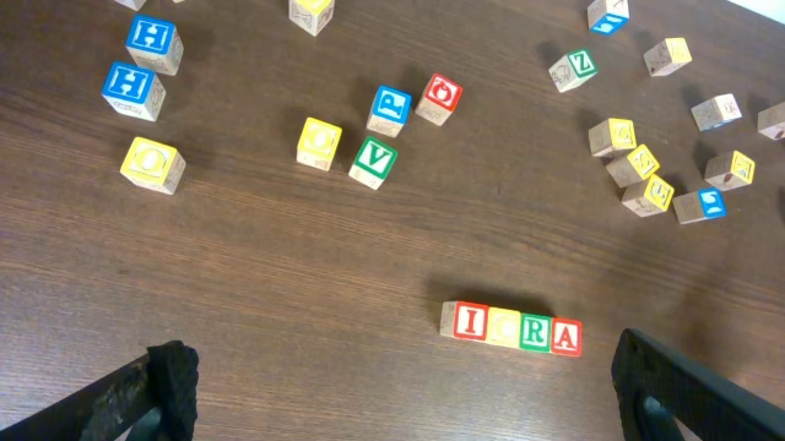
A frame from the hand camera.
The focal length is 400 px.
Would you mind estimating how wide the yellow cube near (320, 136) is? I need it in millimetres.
Approximately 30 millimetres.
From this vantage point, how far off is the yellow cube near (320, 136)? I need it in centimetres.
Roughly 33 centimetres.
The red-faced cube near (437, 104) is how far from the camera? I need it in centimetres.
Maybe 36 centimetres.
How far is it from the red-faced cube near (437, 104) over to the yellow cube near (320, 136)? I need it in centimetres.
Straight line: 11 centimetres.
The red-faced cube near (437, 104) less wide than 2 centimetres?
Nope.
